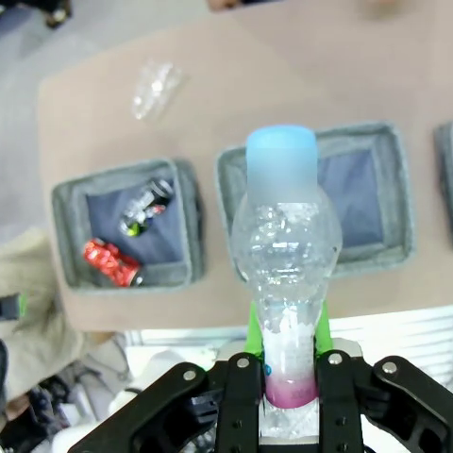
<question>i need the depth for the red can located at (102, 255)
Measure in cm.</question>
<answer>61.0 centimetres</answer>
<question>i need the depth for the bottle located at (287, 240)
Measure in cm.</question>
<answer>11.4 centimetres</answer>
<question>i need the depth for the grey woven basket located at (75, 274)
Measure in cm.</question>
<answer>63.0 centimetres</answer>
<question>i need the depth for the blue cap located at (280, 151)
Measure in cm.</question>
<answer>12.0 centimetres</answer>
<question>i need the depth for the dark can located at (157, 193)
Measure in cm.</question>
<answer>57.8 centimetres</answer>
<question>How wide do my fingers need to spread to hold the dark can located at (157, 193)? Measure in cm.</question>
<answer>4.7 centimetres</answer>
